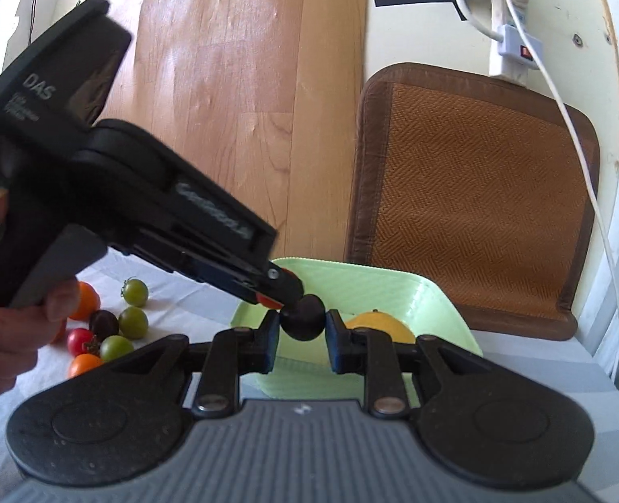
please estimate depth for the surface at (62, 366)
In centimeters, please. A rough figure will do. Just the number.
16

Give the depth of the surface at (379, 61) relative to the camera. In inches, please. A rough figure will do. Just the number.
13

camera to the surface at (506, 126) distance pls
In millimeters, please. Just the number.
292

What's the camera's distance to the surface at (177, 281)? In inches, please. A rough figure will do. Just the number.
14

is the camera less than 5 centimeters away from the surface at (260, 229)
no

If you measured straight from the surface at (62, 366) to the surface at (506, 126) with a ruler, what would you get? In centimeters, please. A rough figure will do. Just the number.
52

